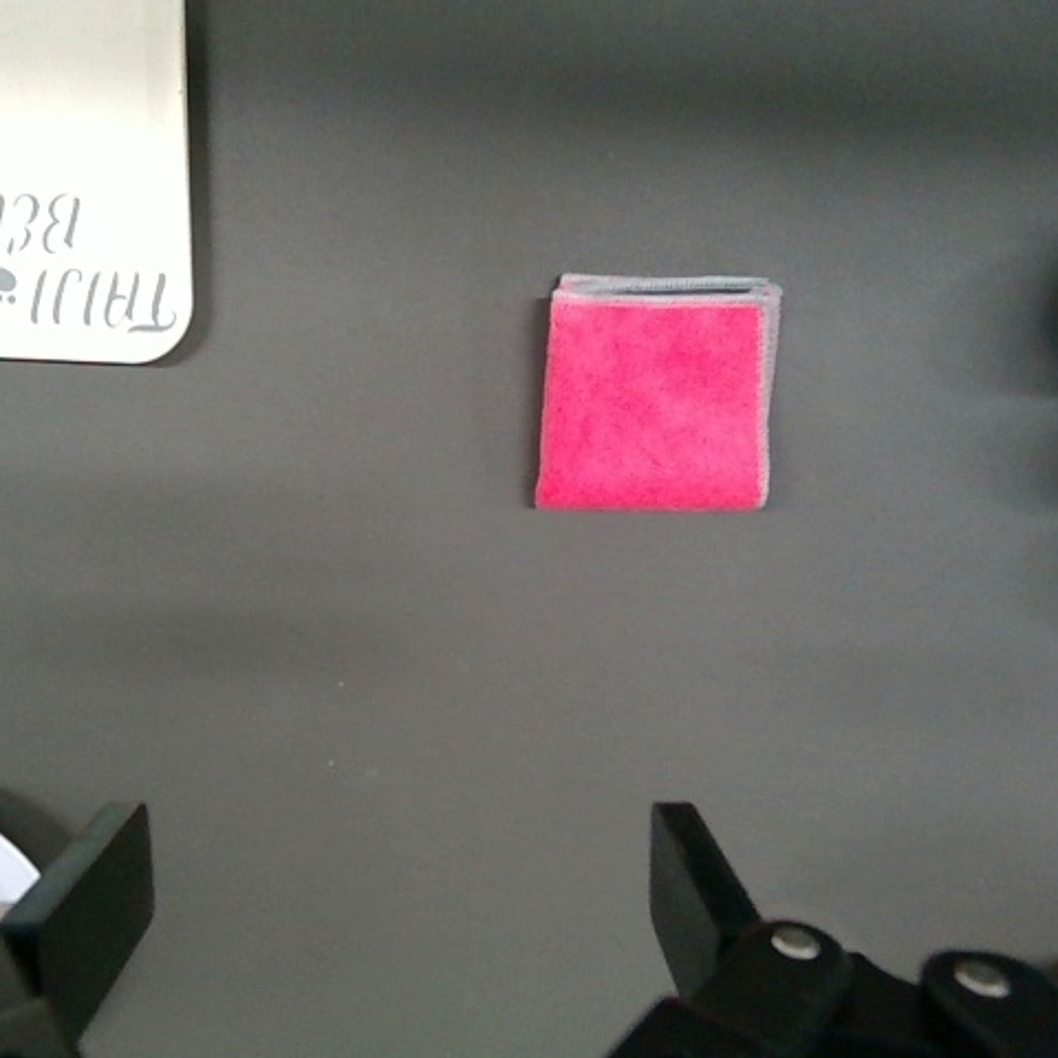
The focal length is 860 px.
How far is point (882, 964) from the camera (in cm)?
54.0
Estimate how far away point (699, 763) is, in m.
0.511
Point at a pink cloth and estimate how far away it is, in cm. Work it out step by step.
Location: (657, 402)
Opposite edges: (650, 509), (665, 280)
Span in the image = √((665 − 650)² + (509 − 280)²) = 229 px
Real span ≈ 11.9 cm
Distance = focal length × real span / span in the image = 860 × 11.9 / 229 = 44.7 cm
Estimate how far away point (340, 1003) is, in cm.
56.6
